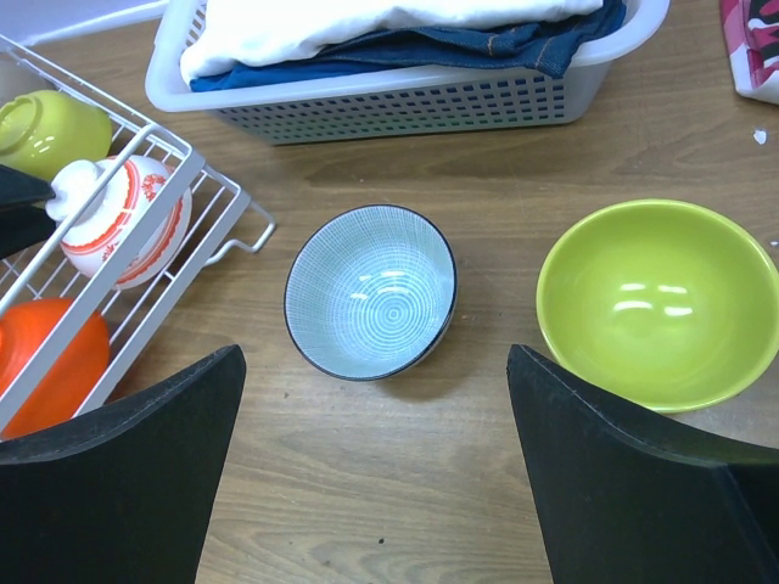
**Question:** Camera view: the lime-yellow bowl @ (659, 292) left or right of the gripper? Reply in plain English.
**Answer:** That's right.

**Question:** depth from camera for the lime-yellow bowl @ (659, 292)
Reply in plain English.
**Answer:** Depth: 10.5 in.

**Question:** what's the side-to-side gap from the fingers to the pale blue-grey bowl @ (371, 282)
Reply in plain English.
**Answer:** Around 0.3 in to the left.

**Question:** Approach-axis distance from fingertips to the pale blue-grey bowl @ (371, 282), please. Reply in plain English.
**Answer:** The pale blue-grey bowl @ (371, 282): 5.4 in.

